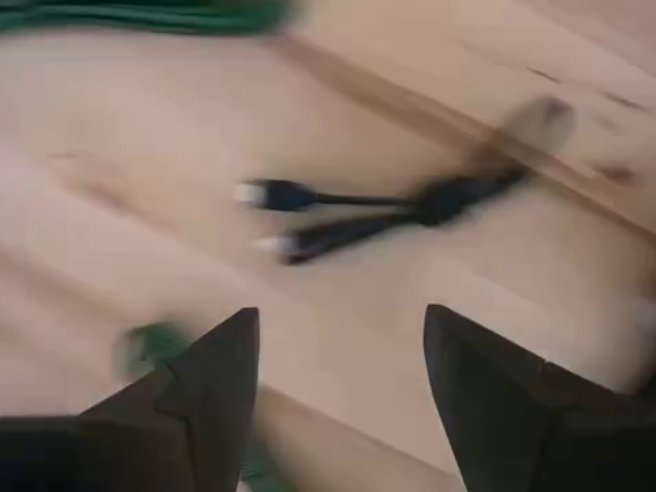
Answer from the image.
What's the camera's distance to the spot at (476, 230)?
Its depth is about 17.6 cm.
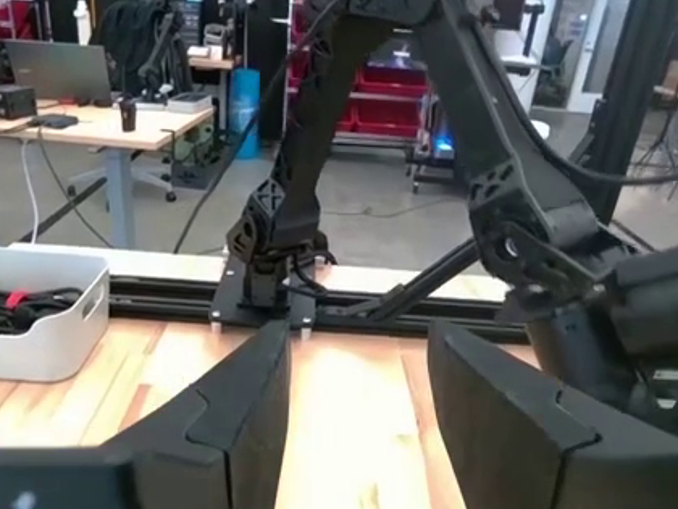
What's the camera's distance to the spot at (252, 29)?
Its depth is about 389.3 cm.
